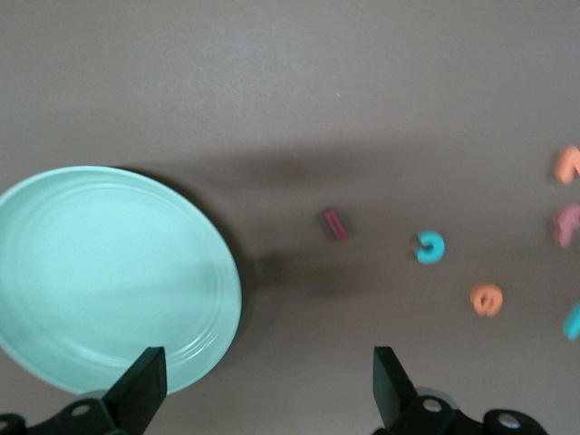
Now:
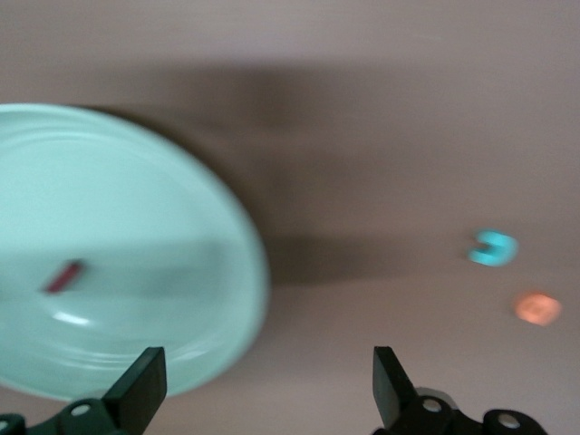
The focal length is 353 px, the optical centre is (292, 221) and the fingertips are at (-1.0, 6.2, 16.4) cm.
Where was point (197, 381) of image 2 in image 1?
[194, 378]
